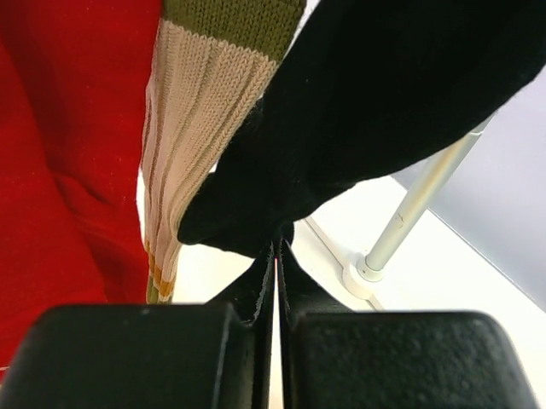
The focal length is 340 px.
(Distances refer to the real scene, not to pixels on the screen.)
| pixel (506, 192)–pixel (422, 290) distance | 21 centimetres. |
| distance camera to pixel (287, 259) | 12 centimetres. |
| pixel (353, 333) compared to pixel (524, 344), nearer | Pixel (353, 333). |
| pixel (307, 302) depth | 8 centimetres. |
